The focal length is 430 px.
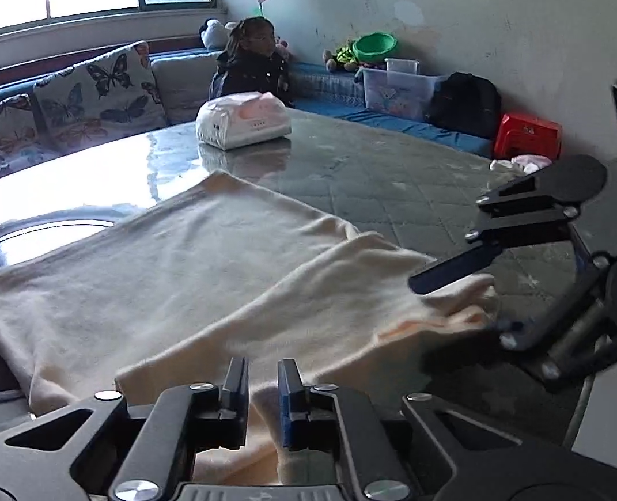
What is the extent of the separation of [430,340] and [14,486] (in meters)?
0.191

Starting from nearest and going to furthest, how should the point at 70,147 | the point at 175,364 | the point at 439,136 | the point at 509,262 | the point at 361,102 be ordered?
the point at 175,364, the point at 509,262, the point at 70,147, the point at 439,136, the point at 361,102

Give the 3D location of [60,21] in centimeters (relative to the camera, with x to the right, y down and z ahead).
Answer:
(-152.4, -149.2, 210.2)

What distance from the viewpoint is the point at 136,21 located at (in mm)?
2459

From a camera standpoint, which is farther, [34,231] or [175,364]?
[34,231]

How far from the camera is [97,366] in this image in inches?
8.56

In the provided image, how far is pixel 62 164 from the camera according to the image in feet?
1.778

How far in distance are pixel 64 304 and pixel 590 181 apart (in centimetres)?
35.2

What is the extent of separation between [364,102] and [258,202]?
81.26 inches

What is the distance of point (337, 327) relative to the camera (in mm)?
241

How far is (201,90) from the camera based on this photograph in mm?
2072

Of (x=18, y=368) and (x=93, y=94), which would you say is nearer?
(x=18, y=368)

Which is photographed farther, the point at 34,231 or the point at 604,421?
the point at 34,231

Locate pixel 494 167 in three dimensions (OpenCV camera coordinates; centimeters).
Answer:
(24.6, -10.8, 51.9)

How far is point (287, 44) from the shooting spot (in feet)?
9.020

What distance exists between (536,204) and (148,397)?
23.8 centimetres

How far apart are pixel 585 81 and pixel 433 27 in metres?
0.881

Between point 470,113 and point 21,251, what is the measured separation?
2.070 metres

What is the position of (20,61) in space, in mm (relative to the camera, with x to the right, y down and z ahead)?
(-1659, -1150, 1927)

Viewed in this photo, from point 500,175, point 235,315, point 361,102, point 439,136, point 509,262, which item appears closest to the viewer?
point 235,315

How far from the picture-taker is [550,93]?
1818mm

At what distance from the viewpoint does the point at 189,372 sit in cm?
20.1

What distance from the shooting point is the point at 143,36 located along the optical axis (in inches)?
99.85
